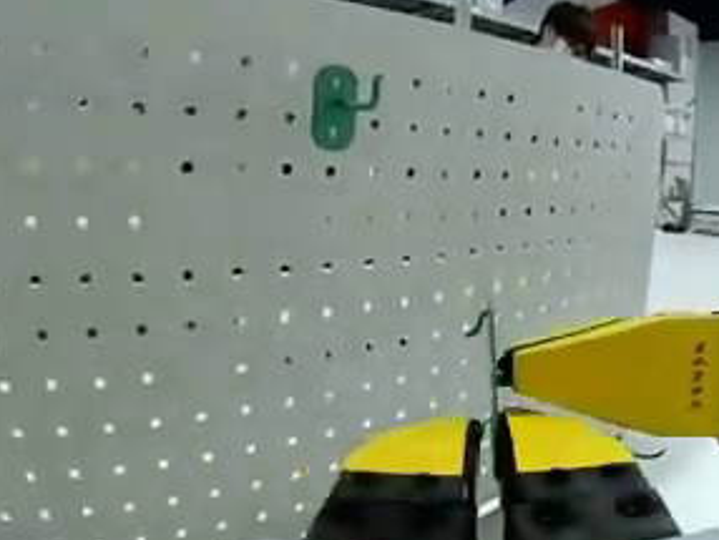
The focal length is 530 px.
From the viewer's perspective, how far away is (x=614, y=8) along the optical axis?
150.81 inches

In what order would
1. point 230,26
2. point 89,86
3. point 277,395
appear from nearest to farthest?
point 89,86
point 230,26
point 277,395

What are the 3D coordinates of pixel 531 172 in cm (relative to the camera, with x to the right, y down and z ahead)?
(12.0, -6.8, 35.4)

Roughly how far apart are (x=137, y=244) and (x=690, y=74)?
210.30 inches

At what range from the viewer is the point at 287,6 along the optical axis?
0.794ft

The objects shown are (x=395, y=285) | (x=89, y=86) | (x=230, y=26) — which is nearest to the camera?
(x=89, y=86)

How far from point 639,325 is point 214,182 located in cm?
20.3

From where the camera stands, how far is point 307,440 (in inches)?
12.14

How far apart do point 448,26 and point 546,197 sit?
5.82 inches

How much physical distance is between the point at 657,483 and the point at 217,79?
484mm

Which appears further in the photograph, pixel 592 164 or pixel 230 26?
pixel 592 164

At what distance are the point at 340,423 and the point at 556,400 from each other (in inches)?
8.90

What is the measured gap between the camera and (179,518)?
275 millimetres

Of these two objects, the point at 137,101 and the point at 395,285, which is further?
the point at 395,285

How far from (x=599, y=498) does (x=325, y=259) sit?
22.7 centimetres

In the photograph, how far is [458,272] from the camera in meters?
0.339

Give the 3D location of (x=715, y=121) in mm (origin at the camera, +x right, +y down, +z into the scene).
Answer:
(3481, -1373, 4241)

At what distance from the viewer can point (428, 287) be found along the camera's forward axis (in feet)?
1.078

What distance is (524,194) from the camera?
355 mm

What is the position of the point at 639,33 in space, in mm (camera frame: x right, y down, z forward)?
(2489, -2095, 3956)

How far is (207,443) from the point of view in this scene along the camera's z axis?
0.276 m

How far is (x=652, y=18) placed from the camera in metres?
4.007

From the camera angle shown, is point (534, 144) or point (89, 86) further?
point (534, 144)
